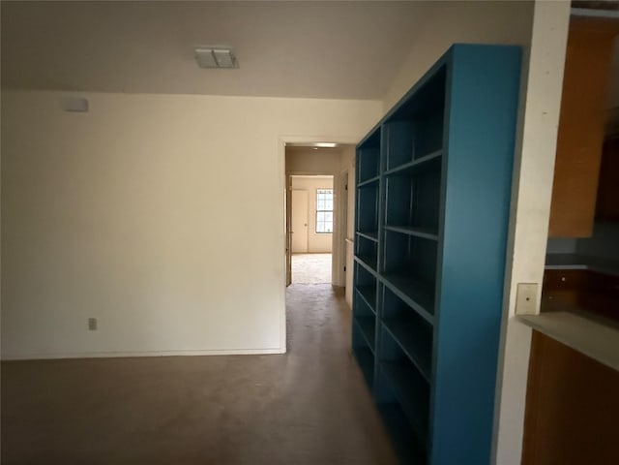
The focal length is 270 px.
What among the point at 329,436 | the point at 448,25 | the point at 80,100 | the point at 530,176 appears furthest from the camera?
the point at 80,100

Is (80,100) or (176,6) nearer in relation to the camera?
(176,6)

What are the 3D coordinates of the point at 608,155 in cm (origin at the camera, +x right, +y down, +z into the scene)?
(179, -46, 161)

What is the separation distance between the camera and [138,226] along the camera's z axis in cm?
270

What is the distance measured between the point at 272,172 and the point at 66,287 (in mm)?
2350

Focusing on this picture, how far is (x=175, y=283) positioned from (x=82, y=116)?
71.5 inches

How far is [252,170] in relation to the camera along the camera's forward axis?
2.73 m

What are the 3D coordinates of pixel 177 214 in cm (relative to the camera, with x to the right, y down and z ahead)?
(-133, -18, 271)

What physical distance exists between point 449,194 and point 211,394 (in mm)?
2287

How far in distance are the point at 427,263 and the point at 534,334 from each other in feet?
2.34

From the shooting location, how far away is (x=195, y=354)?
2789mm

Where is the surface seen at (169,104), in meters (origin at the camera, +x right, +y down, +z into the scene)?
(-1.36, -1.25, 2.61)

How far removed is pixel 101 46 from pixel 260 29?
3.90ft

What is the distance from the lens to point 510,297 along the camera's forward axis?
3.58 ft

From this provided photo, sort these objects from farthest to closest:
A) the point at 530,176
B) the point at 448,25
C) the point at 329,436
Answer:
the point at 329,436 → the point at 448,25 → the point at 530,176

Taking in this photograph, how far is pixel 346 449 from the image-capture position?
1.67 meters

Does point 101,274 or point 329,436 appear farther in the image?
point 101,274

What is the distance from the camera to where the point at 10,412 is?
1.96 meters

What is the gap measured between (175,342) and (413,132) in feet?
9.62

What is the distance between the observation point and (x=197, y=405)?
206cm

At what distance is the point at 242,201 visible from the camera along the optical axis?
274cm

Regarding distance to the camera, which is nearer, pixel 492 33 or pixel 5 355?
pixel 492 33

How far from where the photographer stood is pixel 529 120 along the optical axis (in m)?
1.02
